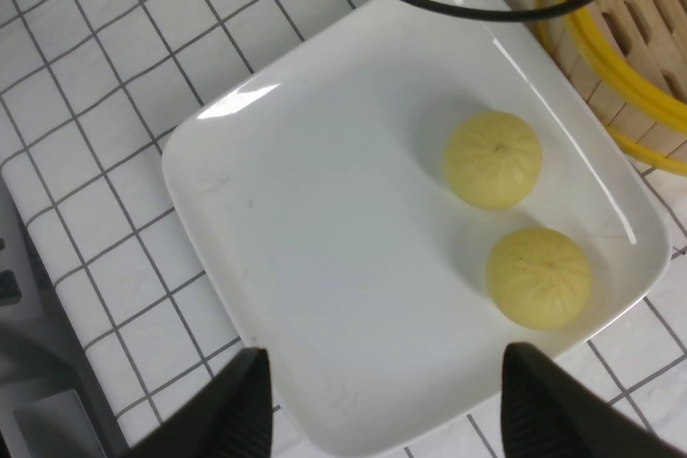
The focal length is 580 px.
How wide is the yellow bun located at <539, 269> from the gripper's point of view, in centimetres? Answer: approx. 5.4 cm
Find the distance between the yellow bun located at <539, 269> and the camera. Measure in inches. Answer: approx. 11.8 in
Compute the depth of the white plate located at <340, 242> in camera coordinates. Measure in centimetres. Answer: approx. 36.2 cm
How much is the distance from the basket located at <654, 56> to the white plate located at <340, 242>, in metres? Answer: approx. 0.212 m
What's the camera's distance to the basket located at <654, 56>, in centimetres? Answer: approx. 33.2 cm
